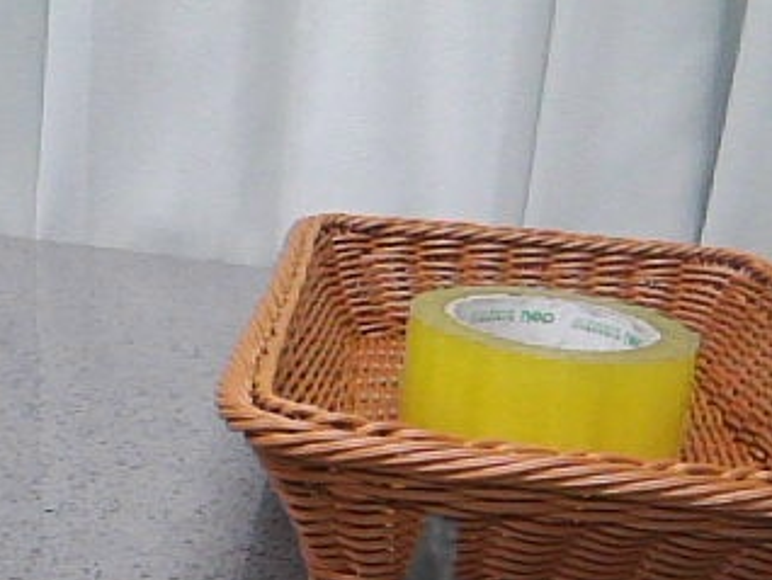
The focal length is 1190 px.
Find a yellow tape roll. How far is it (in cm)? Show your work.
Pixel: (532, 365)
Opposite edges: (407, 351), (689, 386)
Size in pixels = √((689 - 407)² + (386 - 351)²) = 284 px
True size ≈ 10.3 cm
Distance from the camera = focal length · true size / size in pixels = 1190 · 10.3 / 284 = 43.2 cm
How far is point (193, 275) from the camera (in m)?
0.753
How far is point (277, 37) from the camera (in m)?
0.752
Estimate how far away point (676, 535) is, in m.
0.312
